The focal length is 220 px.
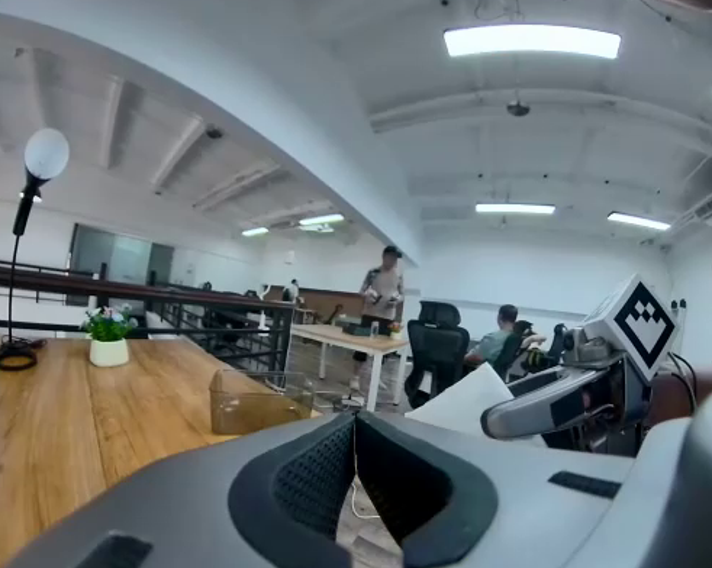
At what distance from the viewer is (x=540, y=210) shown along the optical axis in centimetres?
284.5

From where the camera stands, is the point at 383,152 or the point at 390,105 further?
the point at 383,152

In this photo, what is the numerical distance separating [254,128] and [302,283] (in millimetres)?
4899

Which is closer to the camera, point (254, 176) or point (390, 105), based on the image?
point (390, 105)

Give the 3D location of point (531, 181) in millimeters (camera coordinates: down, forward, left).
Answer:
(-1810, 3099, -3004)

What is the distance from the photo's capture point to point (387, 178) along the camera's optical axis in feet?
10.46

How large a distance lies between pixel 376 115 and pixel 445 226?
2.97 meters

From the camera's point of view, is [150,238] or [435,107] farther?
[150,238]

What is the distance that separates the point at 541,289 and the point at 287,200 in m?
5.93

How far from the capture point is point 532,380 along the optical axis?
19.5 cm

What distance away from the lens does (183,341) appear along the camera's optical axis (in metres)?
0.89

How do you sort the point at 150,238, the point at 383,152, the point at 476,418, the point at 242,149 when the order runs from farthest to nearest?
the point at 150,238
the point at 242,149
the point at 383,152
the point at 476,418

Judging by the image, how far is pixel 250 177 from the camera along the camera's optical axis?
417.3cm

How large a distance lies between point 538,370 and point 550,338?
1.49 m

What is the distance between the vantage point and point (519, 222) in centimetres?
398.6

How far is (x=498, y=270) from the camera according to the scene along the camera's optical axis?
4.13 meters

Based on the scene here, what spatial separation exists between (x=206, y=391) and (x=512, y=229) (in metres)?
5.35

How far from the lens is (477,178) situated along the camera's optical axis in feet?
11.30

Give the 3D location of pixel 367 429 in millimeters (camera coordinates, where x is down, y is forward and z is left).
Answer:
(67, 88, -6)

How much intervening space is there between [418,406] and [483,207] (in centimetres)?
318.1

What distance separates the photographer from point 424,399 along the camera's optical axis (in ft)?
4.91

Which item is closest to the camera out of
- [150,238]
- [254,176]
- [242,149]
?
[242,149]

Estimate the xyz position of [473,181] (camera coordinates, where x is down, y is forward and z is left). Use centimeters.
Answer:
(-184.0, 353.4, -207.6)
